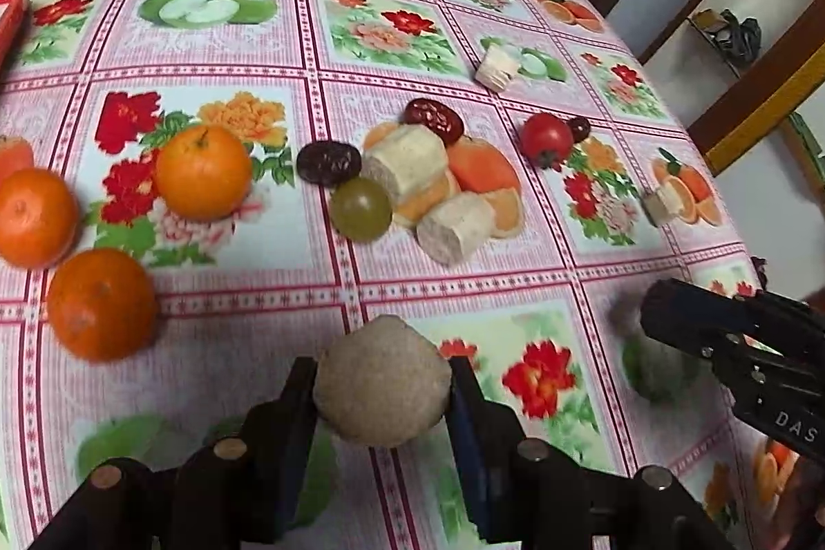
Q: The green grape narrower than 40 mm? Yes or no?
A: yes
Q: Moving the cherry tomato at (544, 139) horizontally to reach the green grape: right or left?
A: left
